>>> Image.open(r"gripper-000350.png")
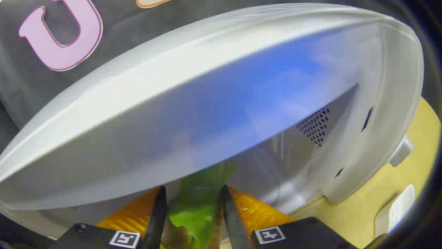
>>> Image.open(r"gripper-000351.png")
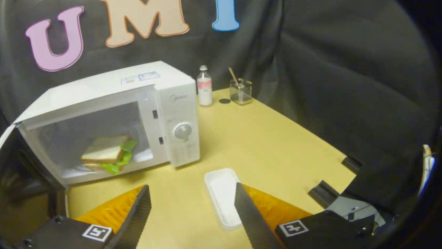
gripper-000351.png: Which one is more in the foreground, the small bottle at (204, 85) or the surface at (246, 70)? The small bottle at (204, 85).
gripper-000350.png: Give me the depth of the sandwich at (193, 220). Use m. Depth: 0.102m.
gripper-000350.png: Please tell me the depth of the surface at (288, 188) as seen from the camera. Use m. The depth is 0.188m.
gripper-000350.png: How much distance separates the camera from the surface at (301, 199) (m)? It's about 0.178m away.
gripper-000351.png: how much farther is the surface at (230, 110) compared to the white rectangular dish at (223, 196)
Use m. Around 0.373m deeper.
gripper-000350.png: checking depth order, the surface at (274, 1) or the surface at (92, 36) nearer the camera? The closer one is the surface at (92, 36).
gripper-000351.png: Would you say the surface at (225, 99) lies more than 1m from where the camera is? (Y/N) N.
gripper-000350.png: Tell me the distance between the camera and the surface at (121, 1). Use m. The camera is 0.249m from the surface at (121, 1).
